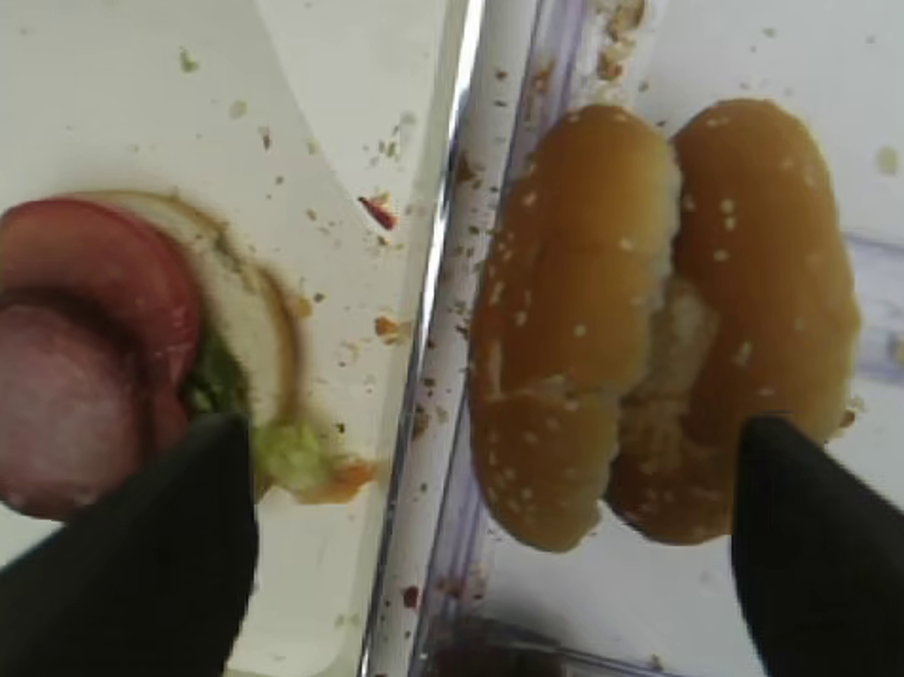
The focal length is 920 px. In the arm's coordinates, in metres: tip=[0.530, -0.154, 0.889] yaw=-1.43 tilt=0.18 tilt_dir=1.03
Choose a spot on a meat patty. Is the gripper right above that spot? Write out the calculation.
Meat patty: at (46, 397)
Spot straight below the gripper: (521, 387)
Offset right in the image ≈ -0.115 m
Offset up in the image ≈ -0.031 m
Image right, in the arm's axes = (cos(yaw), sin(yaw)) = (cos(-1.43), sin(-1.43)) = (0.140, -0.990)
Image up, in the arm's axes = (-sin(yaw), cos(yaw)) = (0.990, 0.140)
Move = offset right × image right + offset up × image up = -0.115 × (0.140, -0.990) + (-0.031) × (0.990, 0.140) = (-0.047, 0.110) m
Goal = tip + move = (0.530, -0.154) + (-0.047, 0.110) = (0.483, -0.044) m
Length of the move = √((-0.047)² + 0.110²) = 0.120 m
Lined up (within 0.02 m)? 0.120 ≥ 0.02, so no
